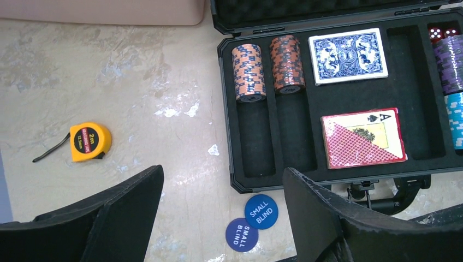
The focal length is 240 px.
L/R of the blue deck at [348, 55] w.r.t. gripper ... right
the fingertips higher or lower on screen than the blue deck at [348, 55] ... lower
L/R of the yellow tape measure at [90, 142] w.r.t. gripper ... left
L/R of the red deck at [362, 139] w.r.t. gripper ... right
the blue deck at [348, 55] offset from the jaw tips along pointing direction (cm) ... 19.1
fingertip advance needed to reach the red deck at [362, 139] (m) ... 0.102
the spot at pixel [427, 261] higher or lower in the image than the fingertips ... lower
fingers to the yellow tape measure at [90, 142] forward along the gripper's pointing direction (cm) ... 14.3
